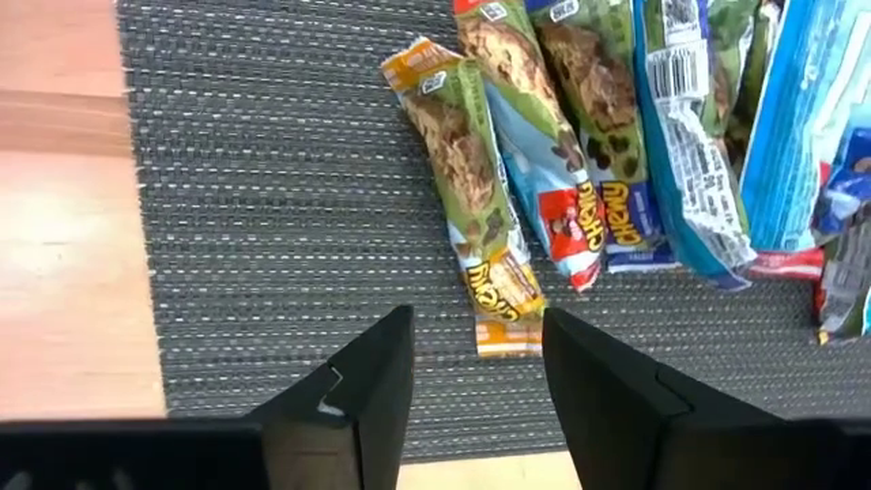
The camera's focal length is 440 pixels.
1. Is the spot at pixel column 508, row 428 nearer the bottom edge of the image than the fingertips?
Yes.
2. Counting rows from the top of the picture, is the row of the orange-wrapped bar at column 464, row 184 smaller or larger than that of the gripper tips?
Smaller.
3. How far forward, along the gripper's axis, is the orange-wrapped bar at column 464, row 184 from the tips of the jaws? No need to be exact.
Approx. 3 in.
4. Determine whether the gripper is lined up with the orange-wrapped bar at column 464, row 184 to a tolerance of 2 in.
Yes.
